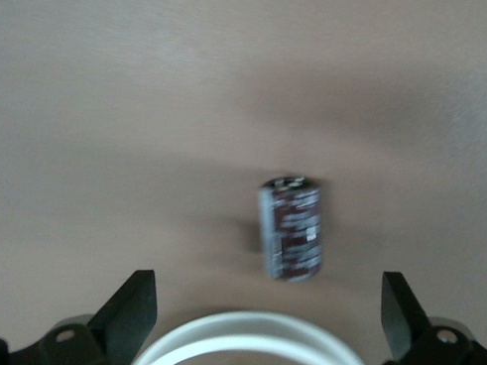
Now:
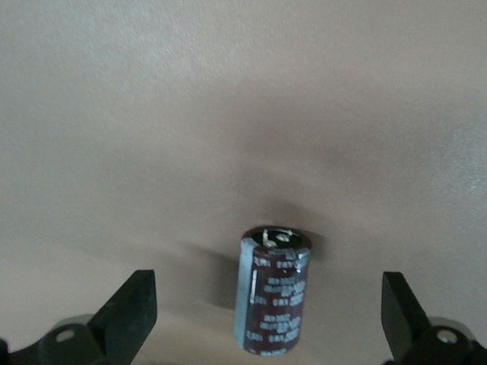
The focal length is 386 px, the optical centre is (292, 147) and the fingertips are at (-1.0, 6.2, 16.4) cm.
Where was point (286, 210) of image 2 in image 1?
[295, 163]
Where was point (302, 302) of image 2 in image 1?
[319, 232]
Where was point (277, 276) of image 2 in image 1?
[292, 212]
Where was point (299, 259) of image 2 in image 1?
[310, 196]
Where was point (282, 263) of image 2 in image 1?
[295, 201]
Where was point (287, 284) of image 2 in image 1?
[302, 218]
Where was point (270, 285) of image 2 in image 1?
[287, 221]
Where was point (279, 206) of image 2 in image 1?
[288, 161]
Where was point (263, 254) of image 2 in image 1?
[277, 196]
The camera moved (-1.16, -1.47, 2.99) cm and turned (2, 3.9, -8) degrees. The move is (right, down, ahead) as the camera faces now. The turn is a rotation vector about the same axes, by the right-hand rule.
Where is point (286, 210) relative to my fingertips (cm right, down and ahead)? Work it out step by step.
In image 1: (295, 163)
Lens distortion: small
With the camera's turn undone = (295, 163) rotated by (-2, -3.9, 8) degrees = (266, 175)
Parallax in y = 175 − 210 = -35 px
Pixels from centre = 175 − 147 = 28 px
Depth = (focal length × move down − pixels from centre × move ahead) ÷ parallax = (386 × (-1.47) − 28 × 2.99) ÷ (-35) = (-567.42 − 83.72) ÷ (-35) = -651.14 ÷ (-35) = 18.6 cm
Right of the camera = (x − centre x) × depth ÷ focal length = (286 − 292) × 18.6 ÷ 386 = -0.3 cm
Down from the camera = (y − centre y) × depth ÷ focal length = (210 − 147) × 18.6 ÷ 386 = 3.0 cm
From the fingertips = (right, down, depth) − fingertips = (-0.3, 3.0, 18.6) − (-1.0, 6.2, 16.4) = (0.7, -3.2, 2.2) cm
Between the fingers? no
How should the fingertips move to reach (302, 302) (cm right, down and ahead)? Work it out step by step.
In image 1: (319, 232)
Lens distortion: small
With the camera's turn undone = (319, 232) rotated by (-2, -3.9, 8) degrees = (280, 247)
Parallax in y = 247 − 302 = -55 px
Pixels from centre = 247 − 147 = 100 px
Depth = (focal length × move down − pixels from centre × move ahead) ÷ parallax = (386 × (-1.47) − 100 × 2.99) ÷ (-55) = (-567.42 − 299) ÷ (-55) = -866.42 ÷ (-55) = 15.8 cm
Right of the camera = (x − centre x) × depth ÷ focal length = (302 − 292) × 15.8 ÷ 386 = 0.4 cm
Down from the camera = (y − centre y) × depth ÷ focal length = (302 − 147) × 15.8 ÷ 386 = 6.3 cm
From the fingertips = (right, down, depth) − fingertips = (0.4, 6.3, 15.8) − (-1.0, 6.2, 16.4) = (1.4, 0.1, -0.6) cm
Between the fingers? yes
